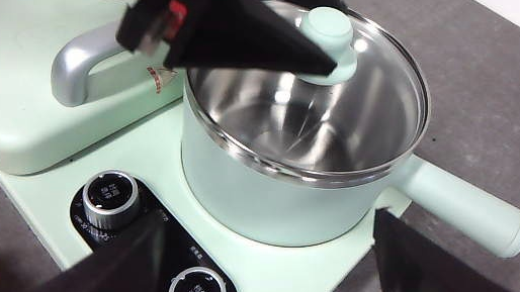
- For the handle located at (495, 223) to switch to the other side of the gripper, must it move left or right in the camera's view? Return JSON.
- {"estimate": "left"}
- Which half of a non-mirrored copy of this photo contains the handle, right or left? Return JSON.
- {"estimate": "right"}
